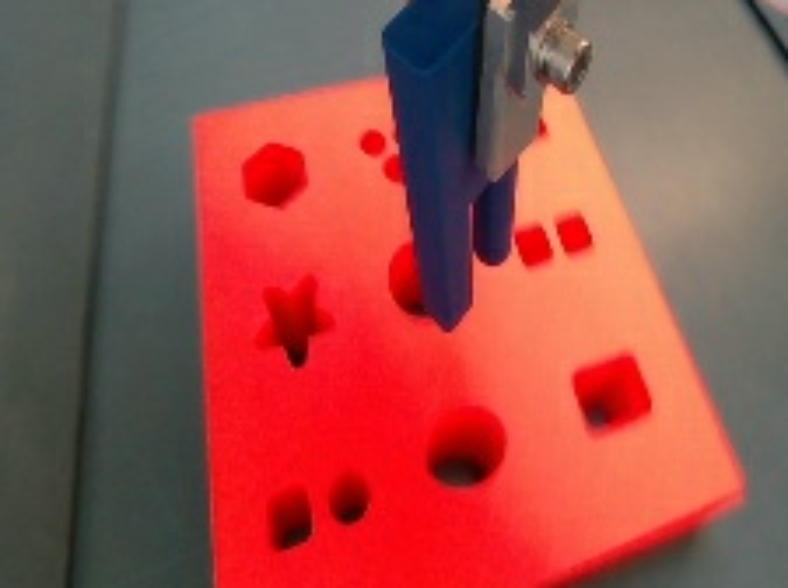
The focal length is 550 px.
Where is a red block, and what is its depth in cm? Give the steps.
Location: (614, 491)
Endpoints: (203, 381), (689, 355)
Span in pixels = √((689 - 203)² + (381 - 355)²) = 487 px
Physical span ≈ 23.4 cm
Depth = focal length × physical span / span in pixels = 550 × 23.4 / 487 = 26.4 cm
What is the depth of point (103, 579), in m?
0.253
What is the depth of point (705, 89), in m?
0.438
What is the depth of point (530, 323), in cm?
27.5
